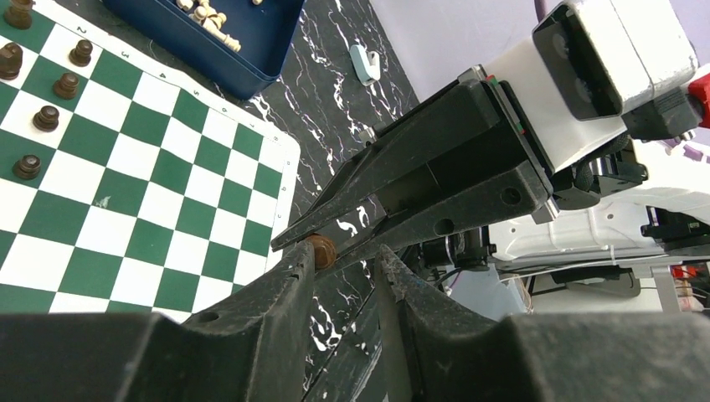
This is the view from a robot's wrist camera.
The gap from the gripper tips to the small pawn located at column 18, row 18 is around 343 millimeters.
The blue tray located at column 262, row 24 sits 446 millimeters from the gripper's fingertips.
Aligning the TCP with the toppled pawn located at column 25, row 169 requires a shift to the left.
